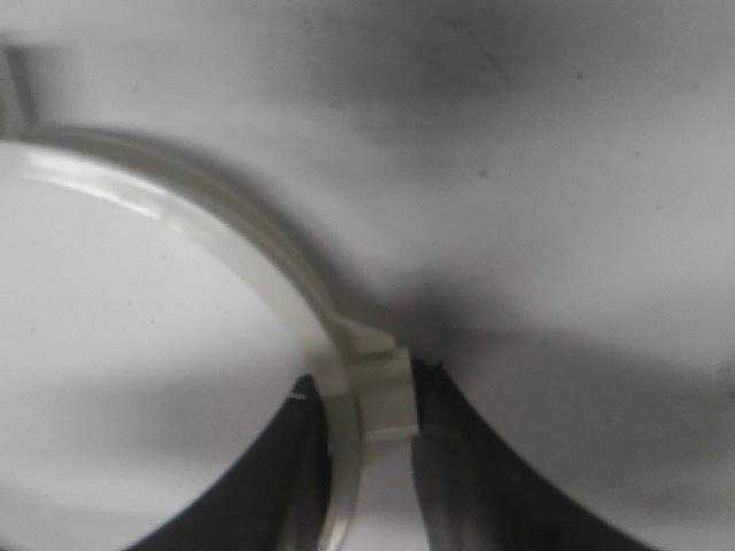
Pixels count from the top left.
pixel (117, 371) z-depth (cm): 12.7
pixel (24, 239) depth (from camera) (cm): 11.9
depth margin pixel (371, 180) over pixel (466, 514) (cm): 4.0
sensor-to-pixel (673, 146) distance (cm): 11.1
